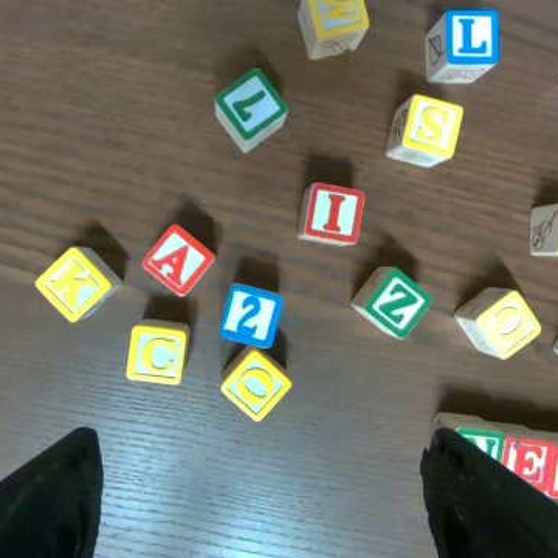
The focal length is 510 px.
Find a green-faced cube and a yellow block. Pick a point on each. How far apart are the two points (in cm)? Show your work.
Green-faced cube: at (250, 107), depth ≈ 27.2 cm
Yellow block: at (258, 385), depth ≈ 27.8 cm
Difference across the image ≈ 15.1 cm
Depth difference = 27.8 − 27.2 = 0.6 cm
Distance = √(difference across the image² + depth difference²) = √(15.1² + 0.6²) = 15.1 cm
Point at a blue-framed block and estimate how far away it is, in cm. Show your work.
Position in the image: (244, 335)
Edge pixels: (244, 344), (258, 289)
Apparent size = √((258 − 244)² + (344 − 289)²) = 57 px
Real size ≈ 3.1 cm
Depth = focal length × real size / apparent size = 510 × 3.1 / 57 = 27.7 cm
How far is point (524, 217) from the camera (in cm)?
31.5
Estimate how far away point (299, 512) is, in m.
0.313
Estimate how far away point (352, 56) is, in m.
0.305
